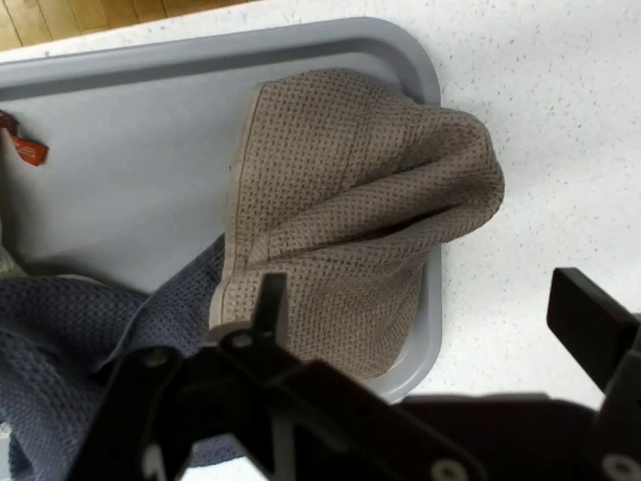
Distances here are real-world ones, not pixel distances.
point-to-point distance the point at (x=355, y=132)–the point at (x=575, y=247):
26.6 cm
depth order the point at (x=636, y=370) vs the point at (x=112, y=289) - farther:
the point at (x=112, y=289)
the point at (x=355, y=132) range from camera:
27.6 cm
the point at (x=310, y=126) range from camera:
27.2 cm
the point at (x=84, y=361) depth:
30.7 cm
